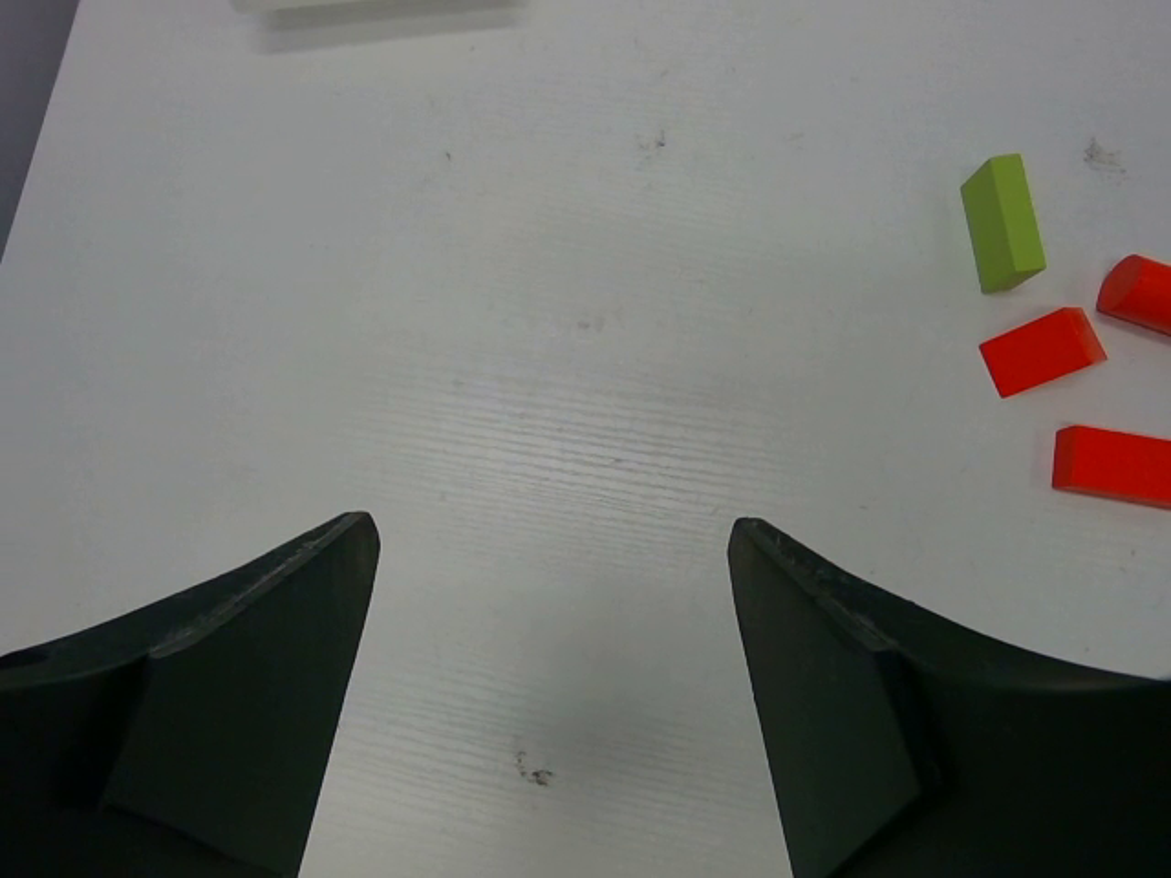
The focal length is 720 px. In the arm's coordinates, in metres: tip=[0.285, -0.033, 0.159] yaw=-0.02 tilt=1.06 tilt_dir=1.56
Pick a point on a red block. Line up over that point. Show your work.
Red block: pixel (1054, 346)
Going straight down, the gripper lands at: (570, 556)
Gap right in the image ≈ 0.194 m
Gap up in the image ≈ 0.083 m
Image right, in the arm's axes = (cos(yaw), sin(yaw)) = (cos(-0.02), sin(-0.02)) = (1.000, -0.020)
Image up, in the arm's axes = (-sin(yaw), cos(yaw)) = (0.020, 1.000)
Move = gap right × image right + gap up × image up = 0.194 × (1.000, -0.020) + 0.083 × (0.020, 1.000) = (0.196, 0.079) m
New position = tip + move = (0.285, -0.033) + (0.196, 0.079) = (0.481, 0.046) m
Distance to move = √(0.196² + 0.079²) = 0.211 m
Already lined up (within 0.02 m)? 0.211 ≥ 0.02, so no
